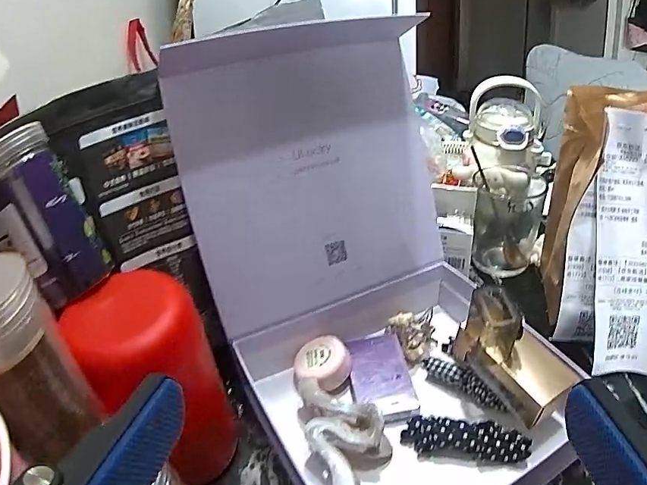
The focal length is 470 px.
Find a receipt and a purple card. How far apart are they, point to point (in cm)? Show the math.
Receipt: pixel (636, 173), depth ≈ 37.5 cm
Purple card: pixel (382, 382), depth ≈ 38.3 cm
Difference in the image plane ≈ 29.6 cm
Depth difference = 38.3 - 37.5 = 0.8 cm
Distance = √(difference in the image plane² + depth difference²) = √(29.6² + 0.8²) = 29.6 cm
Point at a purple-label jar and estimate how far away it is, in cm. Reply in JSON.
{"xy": [37, 218], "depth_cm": 24.3}
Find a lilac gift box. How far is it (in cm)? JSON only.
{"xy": [294, 129], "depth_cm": 37.5}
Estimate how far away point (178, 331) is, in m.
0.262
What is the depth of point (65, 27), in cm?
48.0
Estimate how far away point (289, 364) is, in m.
0.412
